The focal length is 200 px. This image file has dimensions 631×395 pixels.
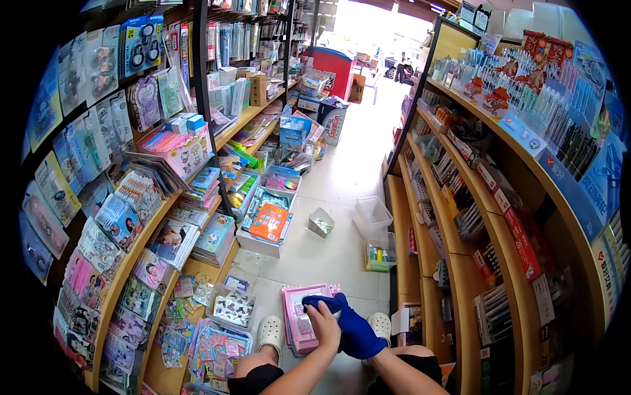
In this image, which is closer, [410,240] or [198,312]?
[198,312]

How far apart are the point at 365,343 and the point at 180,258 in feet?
1.88

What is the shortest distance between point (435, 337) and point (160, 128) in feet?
3.93

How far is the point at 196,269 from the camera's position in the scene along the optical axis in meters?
0.76

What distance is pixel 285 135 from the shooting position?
139.5cm

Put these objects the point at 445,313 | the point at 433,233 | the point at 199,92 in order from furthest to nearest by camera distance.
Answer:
the point at 433,233 > the point at 445,313 > the point at 199,92

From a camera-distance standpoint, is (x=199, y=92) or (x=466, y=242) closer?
(x=199, y=92)

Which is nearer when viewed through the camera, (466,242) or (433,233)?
(466,242)

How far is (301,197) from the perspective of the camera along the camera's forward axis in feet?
4.63

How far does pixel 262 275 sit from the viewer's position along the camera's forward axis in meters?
0.92

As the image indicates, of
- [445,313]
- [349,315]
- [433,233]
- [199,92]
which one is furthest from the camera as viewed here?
[433,233]

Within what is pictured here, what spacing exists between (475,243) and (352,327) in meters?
0.54

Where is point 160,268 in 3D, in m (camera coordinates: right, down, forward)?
(-0.512, 0.214, 0.432)

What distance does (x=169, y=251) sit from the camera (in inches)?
19.44

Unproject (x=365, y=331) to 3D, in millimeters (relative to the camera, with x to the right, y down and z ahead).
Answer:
(80, 282, 358)

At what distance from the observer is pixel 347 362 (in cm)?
64.0

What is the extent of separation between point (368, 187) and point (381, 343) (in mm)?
1394

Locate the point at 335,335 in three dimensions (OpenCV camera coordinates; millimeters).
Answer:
(15, 282, 347)

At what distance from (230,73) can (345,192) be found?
111.7 cm

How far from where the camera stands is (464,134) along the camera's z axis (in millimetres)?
665

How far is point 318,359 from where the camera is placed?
11.79 inches

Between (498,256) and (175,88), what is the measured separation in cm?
98.8

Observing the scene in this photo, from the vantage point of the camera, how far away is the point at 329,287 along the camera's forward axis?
2.828 feet
